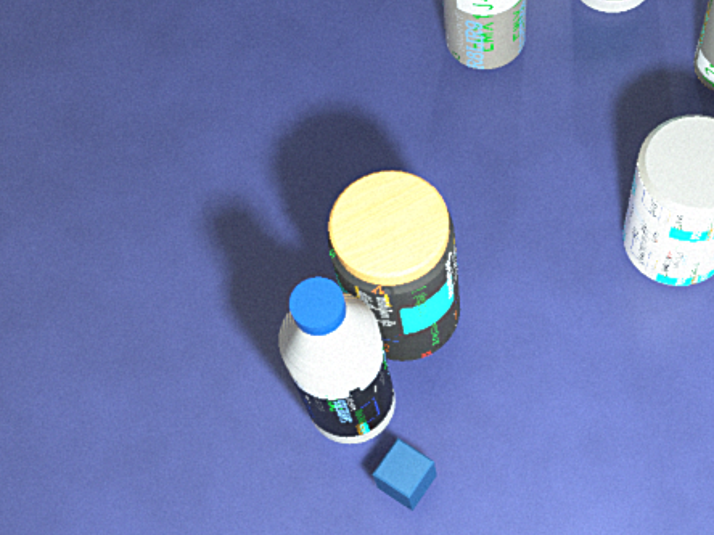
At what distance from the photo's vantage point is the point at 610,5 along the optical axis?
0.915m

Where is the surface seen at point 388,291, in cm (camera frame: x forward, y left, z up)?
(71.2, -1.9, -1.4)

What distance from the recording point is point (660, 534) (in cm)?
75.3

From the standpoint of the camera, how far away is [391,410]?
31.40 inches

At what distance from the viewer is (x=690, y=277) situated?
0.804 meters

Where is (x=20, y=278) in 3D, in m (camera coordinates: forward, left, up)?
(0.879, 0.242, -0.008)

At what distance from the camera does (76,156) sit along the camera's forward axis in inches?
36.15

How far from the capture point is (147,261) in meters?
0.874

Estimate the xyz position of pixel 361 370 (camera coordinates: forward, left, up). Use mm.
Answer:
(693, -2, -59)

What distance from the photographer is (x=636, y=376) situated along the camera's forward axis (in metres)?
0.798

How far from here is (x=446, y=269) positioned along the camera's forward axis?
0.722 m

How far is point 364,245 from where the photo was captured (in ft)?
2.314
